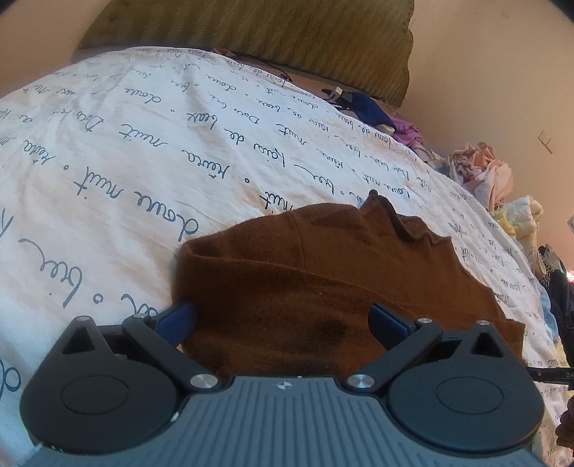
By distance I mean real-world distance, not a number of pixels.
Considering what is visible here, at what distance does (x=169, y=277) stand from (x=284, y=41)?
1.032 m

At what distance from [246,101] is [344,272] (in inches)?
10.39

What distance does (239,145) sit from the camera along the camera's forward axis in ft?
0.815

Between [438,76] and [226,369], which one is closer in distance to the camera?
[226,369]

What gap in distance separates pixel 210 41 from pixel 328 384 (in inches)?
36.21

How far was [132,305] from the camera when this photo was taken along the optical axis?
0.116 meters

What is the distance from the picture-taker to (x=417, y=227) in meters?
0.312

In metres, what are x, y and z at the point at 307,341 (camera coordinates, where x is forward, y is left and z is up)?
(0.146, -0.015, -0.057)

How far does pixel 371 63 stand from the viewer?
47.76 inches

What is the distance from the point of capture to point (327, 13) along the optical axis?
78.3cm

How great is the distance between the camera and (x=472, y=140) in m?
1.565

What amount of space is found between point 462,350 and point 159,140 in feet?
0.785

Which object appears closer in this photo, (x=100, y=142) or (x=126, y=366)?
(x=126, y=366)

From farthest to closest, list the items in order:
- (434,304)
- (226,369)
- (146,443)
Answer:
(434,304)
(226,369)
(146,443)

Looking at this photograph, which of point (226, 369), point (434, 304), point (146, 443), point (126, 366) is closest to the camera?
point (146, 443)

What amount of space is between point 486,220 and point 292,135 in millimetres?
550

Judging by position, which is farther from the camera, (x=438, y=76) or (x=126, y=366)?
(x=438, y=76)

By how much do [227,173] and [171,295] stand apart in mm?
118

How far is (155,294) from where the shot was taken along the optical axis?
0.127m

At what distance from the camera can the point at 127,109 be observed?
20.1 cm

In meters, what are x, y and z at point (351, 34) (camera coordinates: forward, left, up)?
(0.951, -0.325, 0.971)

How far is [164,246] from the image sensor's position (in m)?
0.147

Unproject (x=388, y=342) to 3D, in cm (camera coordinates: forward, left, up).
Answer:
(11.2, -4.9, -4.7)
